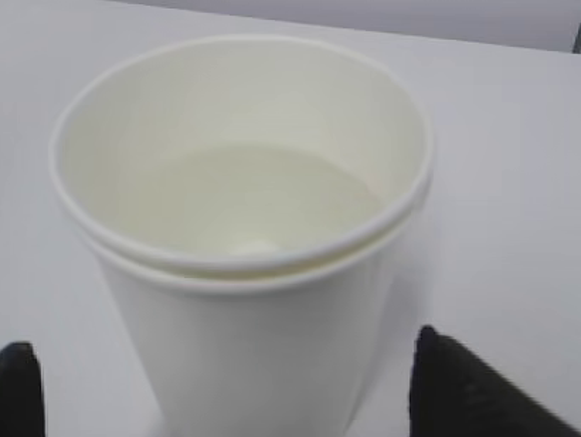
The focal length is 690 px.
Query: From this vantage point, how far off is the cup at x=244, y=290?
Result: 115 millimetres
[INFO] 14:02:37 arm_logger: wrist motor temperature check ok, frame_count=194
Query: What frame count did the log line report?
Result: The log line reported a frame count of 194.
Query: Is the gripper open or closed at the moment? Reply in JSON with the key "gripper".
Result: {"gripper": "open"}
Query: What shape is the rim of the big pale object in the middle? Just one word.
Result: Round
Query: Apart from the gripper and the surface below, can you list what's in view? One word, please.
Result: Cup
